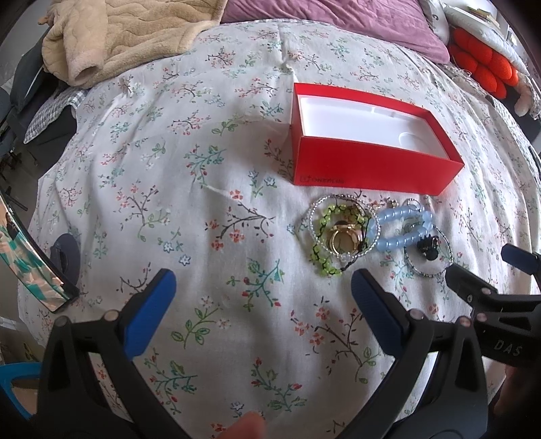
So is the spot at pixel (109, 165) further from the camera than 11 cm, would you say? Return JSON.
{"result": true}
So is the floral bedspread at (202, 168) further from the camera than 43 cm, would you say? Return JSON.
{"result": false}
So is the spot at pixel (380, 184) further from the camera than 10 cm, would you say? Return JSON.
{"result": true}
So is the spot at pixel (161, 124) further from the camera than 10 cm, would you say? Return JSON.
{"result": true}
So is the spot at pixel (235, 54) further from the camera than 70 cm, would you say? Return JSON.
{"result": false}
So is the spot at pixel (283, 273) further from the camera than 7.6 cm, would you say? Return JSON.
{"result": true}
